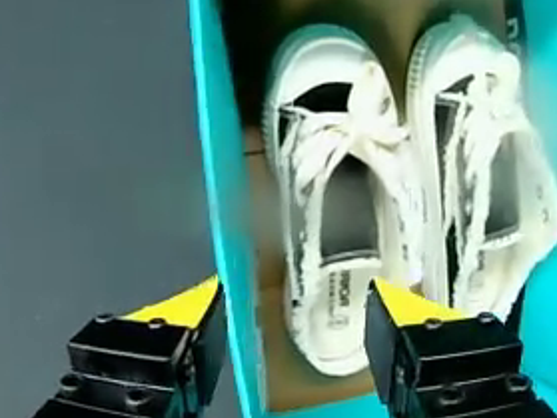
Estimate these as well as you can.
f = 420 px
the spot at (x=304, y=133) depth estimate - 25.3 centimetres.
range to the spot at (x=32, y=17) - 28.3 centimetres.
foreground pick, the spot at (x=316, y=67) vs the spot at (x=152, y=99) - The spot at (x=316, y=67).
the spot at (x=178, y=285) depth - 34.6 centimetres.
